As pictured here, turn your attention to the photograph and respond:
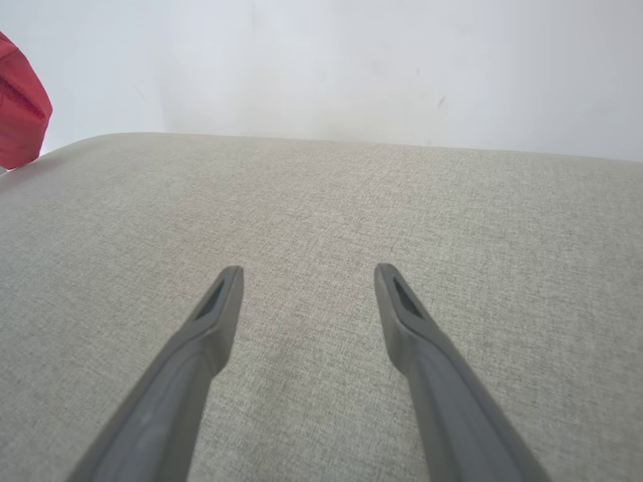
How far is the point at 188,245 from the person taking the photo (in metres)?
0.206

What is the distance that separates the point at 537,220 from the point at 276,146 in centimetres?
24.9

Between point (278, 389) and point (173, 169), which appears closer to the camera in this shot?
point (278, 389)

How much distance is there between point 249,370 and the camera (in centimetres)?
13.1

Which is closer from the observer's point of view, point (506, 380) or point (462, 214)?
point (506, 380)

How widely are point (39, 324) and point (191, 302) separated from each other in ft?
0.292

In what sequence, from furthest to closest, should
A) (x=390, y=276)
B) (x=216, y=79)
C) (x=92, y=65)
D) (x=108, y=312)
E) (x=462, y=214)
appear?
1. (x=92, y=65)
2. (x=216, y=79)
3. (x=462, y=214)
4. (x=108, y=312)
5. (x=390, y=276)

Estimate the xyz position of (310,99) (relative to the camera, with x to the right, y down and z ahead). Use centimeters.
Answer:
(-1.7, -21.6, 51.3)

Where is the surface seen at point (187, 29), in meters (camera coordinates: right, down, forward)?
(-0.214, -0.339, 0.539)

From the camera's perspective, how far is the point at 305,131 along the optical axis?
54.6 cm

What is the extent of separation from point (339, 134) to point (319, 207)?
0.333 metres

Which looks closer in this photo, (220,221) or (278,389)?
(278,389)

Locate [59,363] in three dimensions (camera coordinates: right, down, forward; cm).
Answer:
(-12.7, 5.9, 15.0)

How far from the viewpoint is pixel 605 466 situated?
88 mm

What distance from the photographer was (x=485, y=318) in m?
0.135

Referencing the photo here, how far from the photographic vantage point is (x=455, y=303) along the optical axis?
144mm

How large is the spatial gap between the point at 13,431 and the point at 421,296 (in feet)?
0.618

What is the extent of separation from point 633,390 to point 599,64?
388 millimetres

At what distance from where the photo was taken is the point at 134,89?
2.167ft

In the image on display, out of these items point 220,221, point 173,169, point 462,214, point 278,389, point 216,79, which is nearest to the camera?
point 278,389

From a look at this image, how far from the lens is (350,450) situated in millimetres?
103

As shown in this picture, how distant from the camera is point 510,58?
1.245 ft

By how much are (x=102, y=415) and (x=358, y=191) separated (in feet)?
0.636
